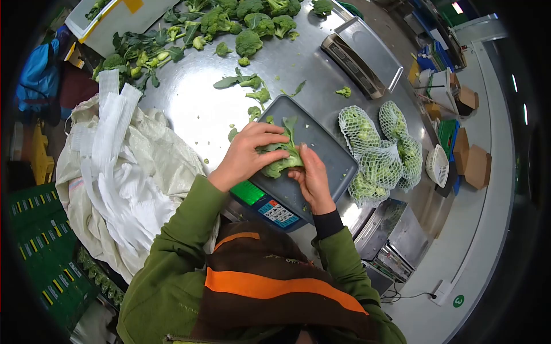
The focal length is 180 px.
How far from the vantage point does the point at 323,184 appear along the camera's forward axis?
1.172 feet

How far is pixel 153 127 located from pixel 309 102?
52.9cm

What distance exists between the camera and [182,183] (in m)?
0.438

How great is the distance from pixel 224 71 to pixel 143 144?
0.367 meters

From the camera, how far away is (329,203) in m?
0.354

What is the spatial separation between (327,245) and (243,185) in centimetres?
29.0

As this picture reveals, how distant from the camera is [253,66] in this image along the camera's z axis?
0.562 metres

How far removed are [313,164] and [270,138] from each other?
107mm

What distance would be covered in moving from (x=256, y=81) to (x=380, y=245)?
0.758 metres

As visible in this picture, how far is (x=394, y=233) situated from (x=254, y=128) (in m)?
0.647

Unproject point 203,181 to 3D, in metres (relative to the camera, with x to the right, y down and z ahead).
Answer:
(-0.134, 0.029, 0.315)

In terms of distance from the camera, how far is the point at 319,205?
1.182 ft

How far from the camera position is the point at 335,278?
0.321 m

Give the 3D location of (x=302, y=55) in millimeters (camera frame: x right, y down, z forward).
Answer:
(112, -443, 595)

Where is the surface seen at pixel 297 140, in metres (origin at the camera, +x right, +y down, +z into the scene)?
(0.064, -0.073, 0.485)

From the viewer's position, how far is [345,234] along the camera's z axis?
33.7cm

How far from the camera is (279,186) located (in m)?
0.475

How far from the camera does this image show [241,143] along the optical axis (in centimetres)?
30.0
